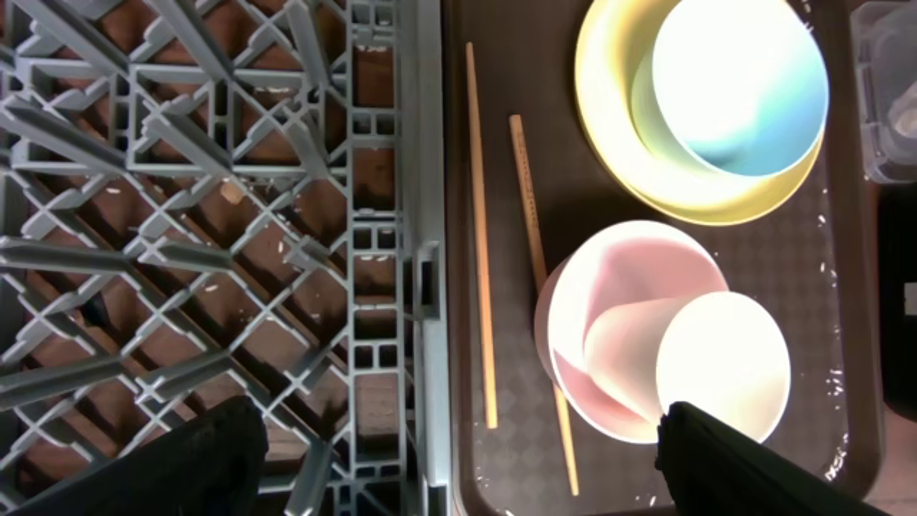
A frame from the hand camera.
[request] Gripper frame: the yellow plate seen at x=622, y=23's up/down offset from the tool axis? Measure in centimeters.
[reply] 7.7 centimeters up in the wrist view.
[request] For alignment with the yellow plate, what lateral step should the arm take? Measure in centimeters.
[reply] Close to 10.6 centimeters right.
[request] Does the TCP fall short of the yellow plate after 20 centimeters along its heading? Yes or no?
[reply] Yes.
